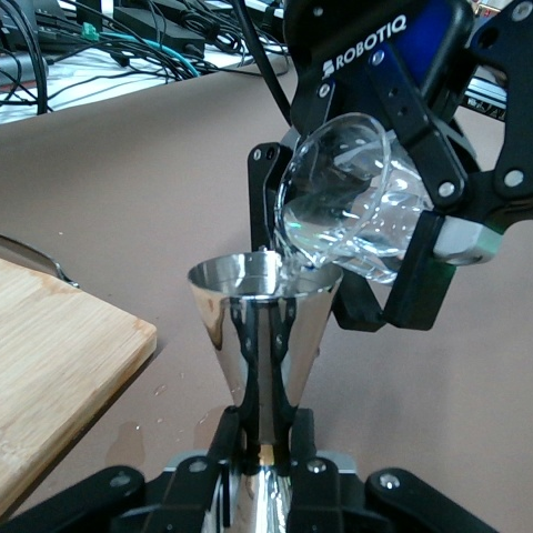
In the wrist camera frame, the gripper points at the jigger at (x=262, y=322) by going up.
